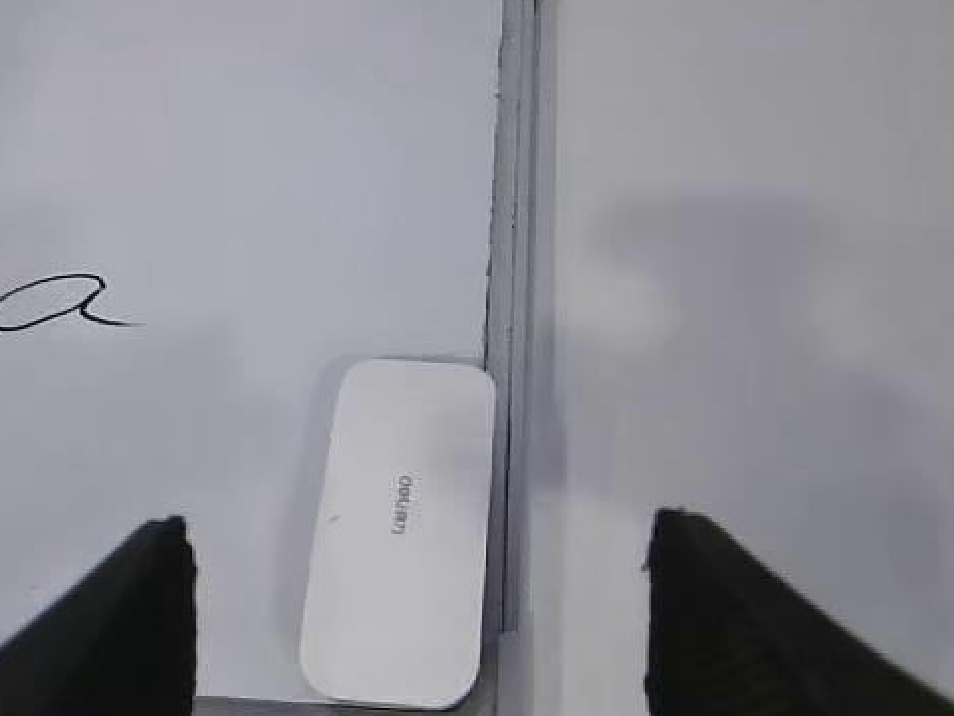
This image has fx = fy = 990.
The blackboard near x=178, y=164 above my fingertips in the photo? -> yes
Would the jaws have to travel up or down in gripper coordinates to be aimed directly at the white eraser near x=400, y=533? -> down
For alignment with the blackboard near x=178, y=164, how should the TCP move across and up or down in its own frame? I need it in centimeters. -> 11.2 left / 3.9 down
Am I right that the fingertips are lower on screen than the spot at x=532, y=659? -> no
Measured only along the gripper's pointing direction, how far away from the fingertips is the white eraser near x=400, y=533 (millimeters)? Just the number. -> 197
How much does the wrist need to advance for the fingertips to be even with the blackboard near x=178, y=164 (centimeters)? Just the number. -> 39.8
